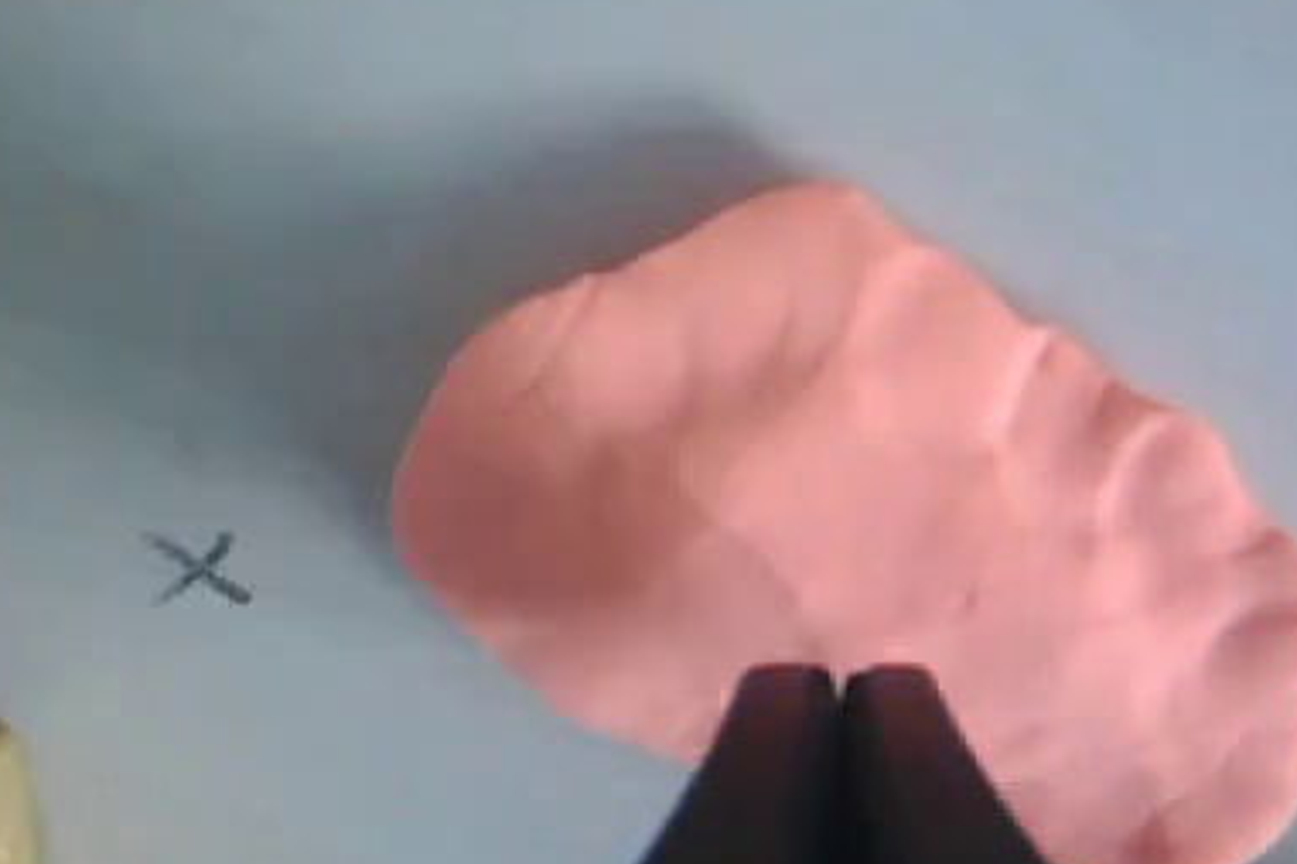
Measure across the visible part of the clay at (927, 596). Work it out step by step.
Real size ≈ 8.1 cm
Edges: (505, 314), (1280, 832)
Apparent size = sqrt((1280 - 505)^2 + (832 - 314)^2) = 932 px
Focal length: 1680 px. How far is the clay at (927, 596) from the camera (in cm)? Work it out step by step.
Depth = focal length * real size / apparent size = 1680 * 8.1 / 932 = 14.6 cm
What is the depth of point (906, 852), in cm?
8.9
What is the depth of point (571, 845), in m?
0.161
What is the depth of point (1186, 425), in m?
0.142
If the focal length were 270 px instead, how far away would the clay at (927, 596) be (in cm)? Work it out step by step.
Depth = focal length * real size / apparent size = 270 * 8.1 / 932 = 2.3 cm
